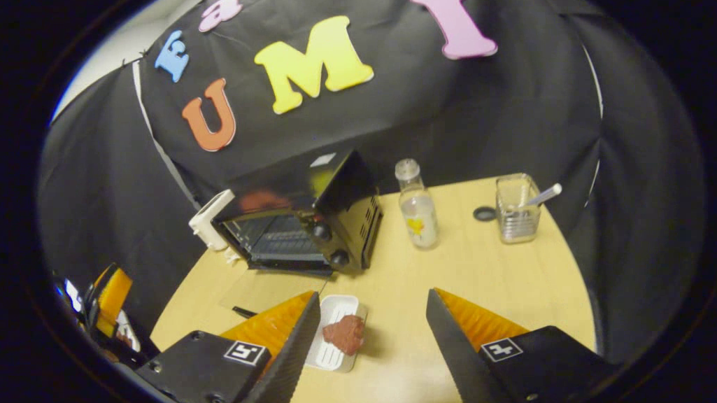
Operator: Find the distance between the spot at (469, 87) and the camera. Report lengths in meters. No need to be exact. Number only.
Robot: 0.50
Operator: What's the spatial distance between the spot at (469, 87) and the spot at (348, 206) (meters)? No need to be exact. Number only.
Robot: 0.51
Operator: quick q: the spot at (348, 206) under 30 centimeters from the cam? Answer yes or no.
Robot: No
